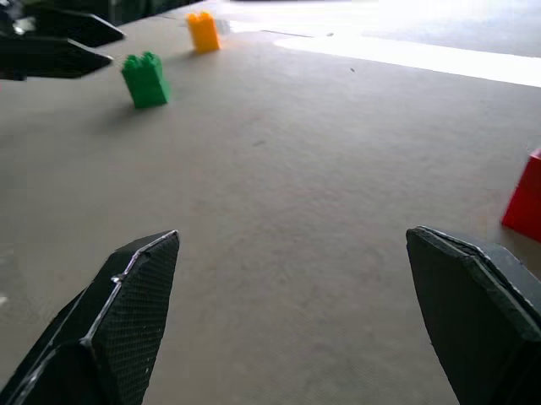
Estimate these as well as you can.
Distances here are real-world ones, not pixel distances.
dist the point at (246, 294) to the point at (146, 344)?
Roughly 7.0 centimetres.

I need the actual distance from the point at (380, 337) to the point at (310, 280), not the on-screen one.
Roughly 3.6 centimetres.

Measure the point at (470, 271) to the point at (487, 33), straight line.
Roughly 35.7 centimetres.

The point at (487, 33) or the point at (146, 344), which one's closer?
The point at (146, 344).

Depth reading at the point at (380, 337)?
Roughly 12.0 centimetres.

